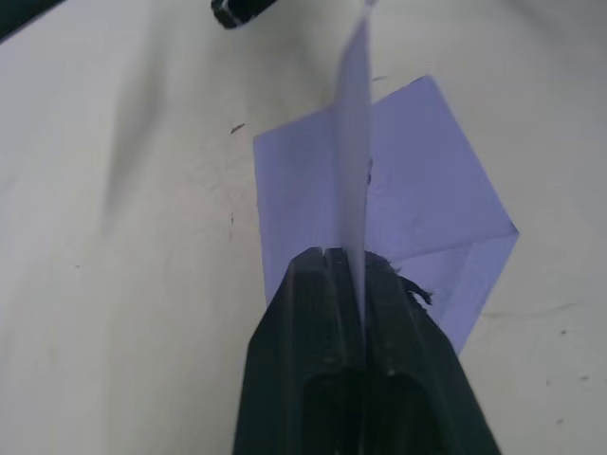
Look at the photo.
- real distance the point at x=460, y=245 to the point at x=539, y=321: 1.2 inches
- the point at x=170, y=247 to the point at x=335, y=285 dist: 3.7 inches
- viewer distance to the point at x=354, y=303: 2.7 inches
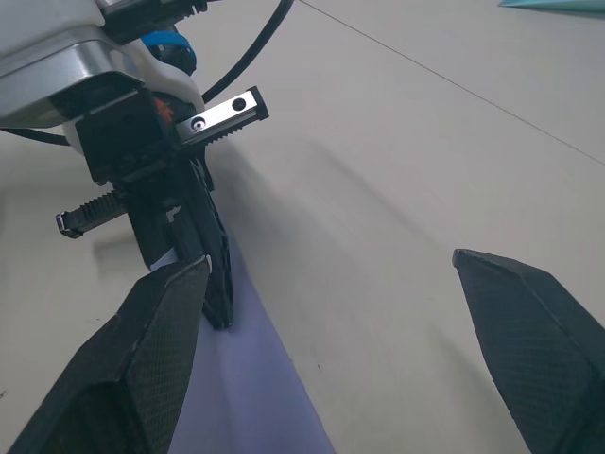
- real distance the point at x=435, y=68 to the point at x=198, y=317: 12.5 inches
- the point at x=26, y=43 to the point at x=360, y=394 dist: 6.1 inches
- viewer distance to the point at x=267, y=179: 9.3 inches
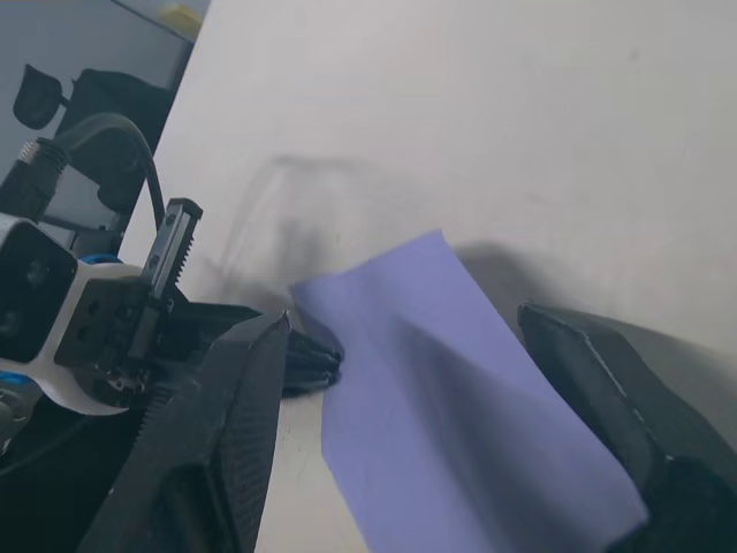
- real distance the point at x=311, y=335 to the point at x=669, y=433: 5.1 inches
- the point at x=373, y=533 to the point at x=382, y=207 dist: 4.1 inches
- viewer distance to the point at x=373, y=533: 4.4 inches
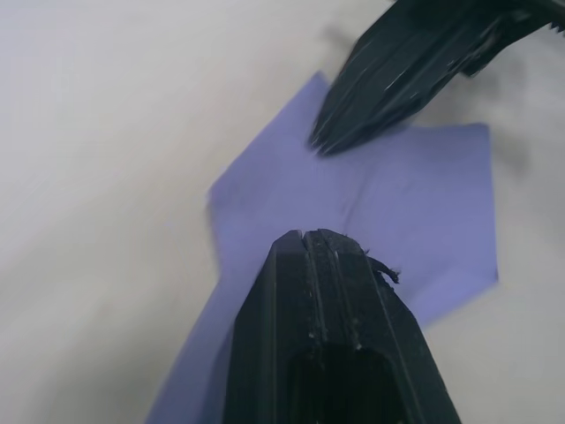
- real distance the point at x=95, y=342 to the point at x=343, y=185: 3.2 inches
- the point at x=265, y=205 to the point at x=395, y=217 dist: 1.6 inches
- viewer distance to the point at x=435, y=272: 3.9 inches
